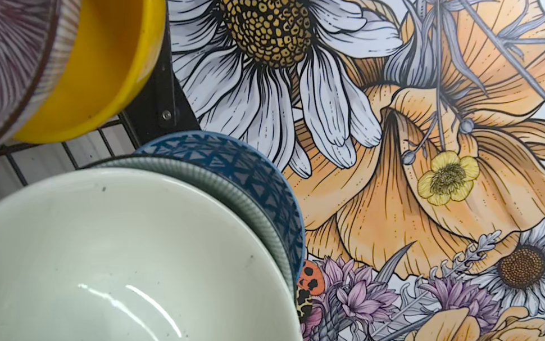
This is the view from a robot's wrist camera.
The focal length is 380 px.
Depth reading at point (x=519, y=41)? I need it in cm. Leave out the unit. 37.6
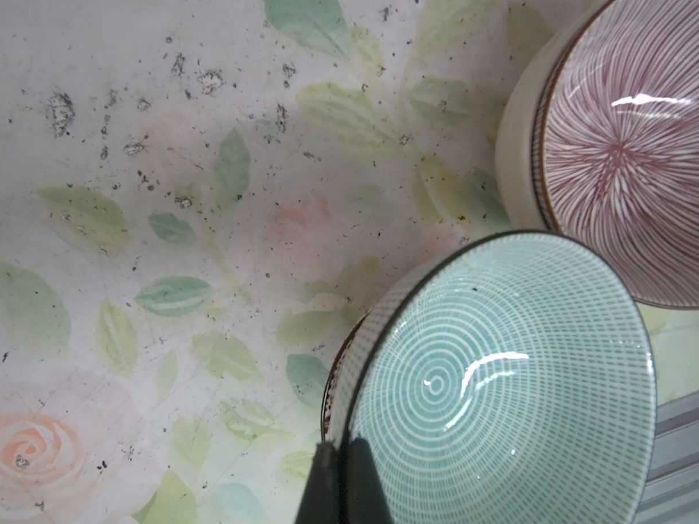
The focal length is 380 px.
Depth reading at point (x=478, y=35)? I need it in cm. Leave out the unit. 19.5
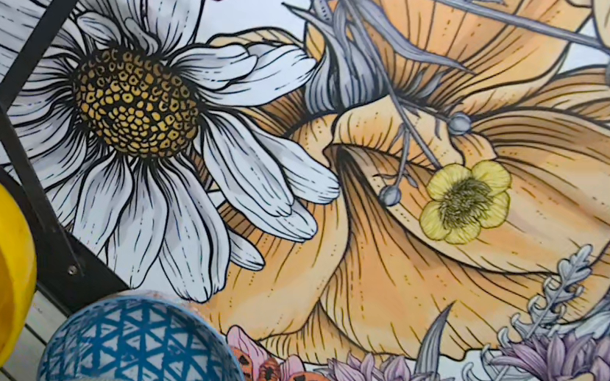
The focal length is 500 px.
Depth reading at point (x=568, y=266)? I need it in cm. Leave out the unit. 43.0
